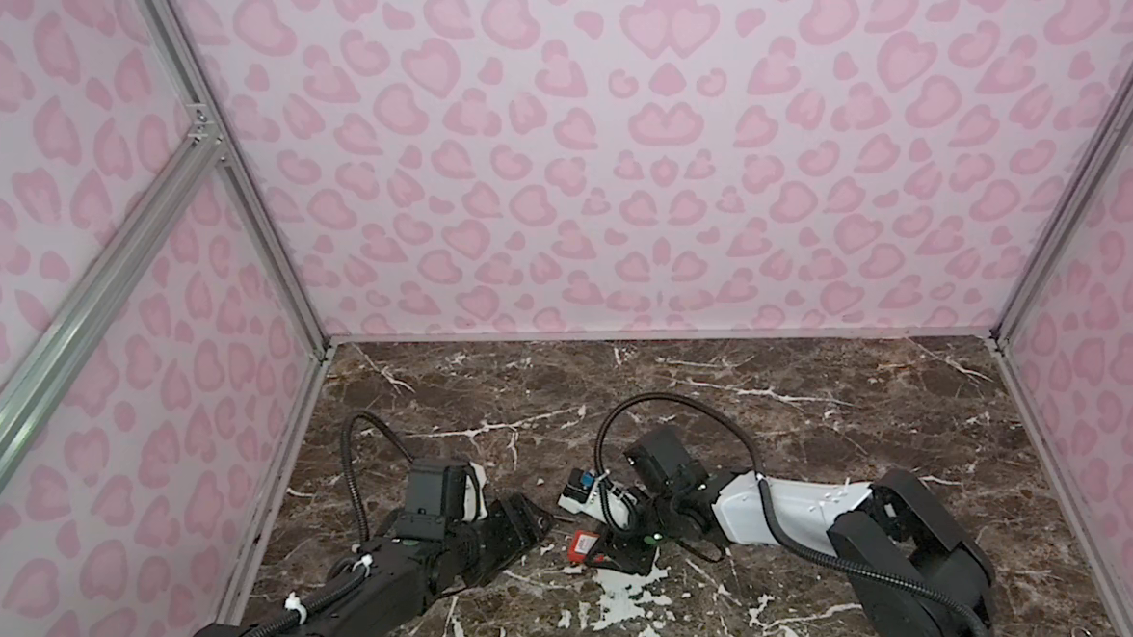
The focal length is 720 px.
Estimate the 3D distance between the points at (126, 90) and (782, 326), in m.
0.974
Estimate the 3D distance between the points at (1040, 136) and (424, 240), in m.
0.898
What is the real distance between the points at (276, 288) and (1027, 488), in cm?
117.3
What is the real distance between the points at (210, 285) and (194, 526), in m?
0.323
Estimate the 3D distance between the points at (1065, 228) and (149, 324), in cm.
125.1
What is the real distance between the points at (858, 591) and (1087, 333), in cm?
74.5
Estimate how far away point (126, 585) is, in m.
0.819
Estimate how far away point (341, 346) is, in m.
1.236
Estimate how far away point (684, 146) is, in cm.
100.7
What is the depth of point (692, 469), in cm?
82.1
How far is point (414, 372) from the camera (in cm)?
118.9
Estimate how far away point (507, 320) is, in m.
1.244
